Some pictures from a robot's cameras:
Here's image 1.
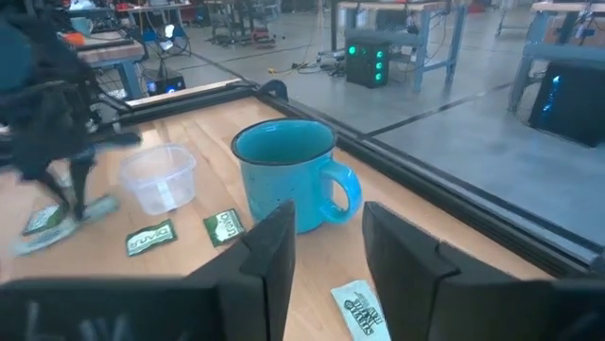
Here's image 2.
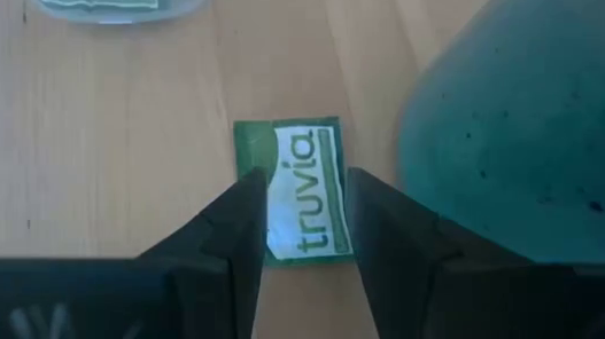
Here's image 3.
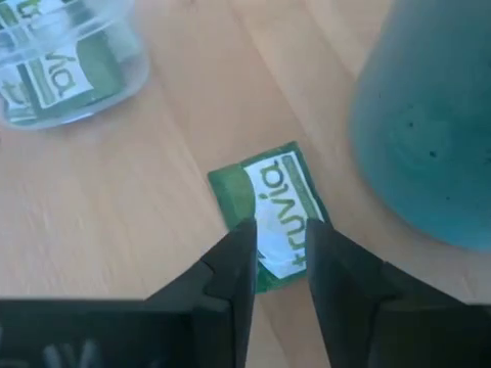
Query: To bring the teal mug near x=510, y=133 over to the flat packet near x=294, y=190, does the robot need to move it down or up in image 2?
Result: down
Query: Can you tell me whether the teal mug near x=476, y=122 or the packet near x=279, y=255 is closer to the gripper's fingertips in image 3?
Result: the packet
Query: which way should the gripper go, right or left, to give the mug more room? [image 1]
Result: right
